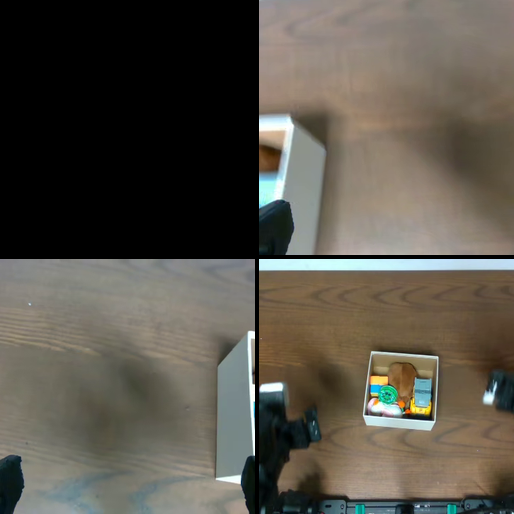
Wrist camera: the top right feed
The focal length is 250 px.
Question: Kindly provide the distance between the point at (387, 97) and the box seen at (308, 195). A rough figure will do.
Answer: 0.19 meters

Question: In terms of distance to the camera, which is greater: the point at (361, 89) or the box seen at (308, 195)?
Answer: the point at (361, 89)

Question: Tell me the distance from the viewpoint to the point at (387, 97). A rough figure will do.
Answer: 0.41 meters

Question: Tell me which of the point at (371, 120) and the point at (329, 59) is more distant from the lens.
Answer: the point at (329, 59)

